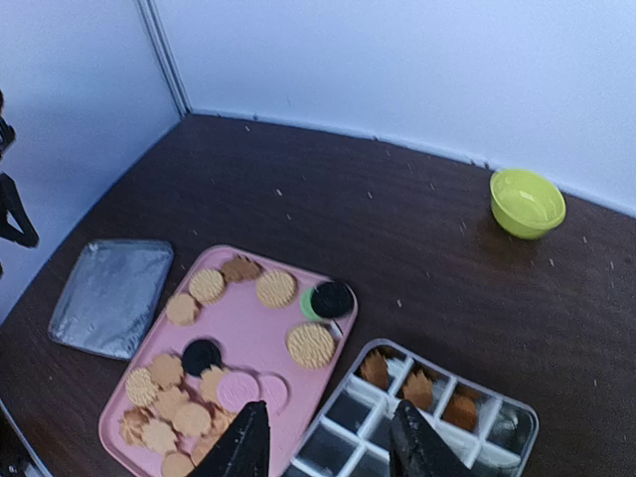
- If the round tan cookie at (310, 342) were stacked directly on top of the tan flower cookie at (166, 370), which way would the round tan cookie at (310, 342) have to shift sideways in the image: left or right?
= left
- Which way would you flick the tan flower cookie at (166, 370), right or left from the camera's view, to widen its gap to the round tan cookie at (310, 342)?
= left
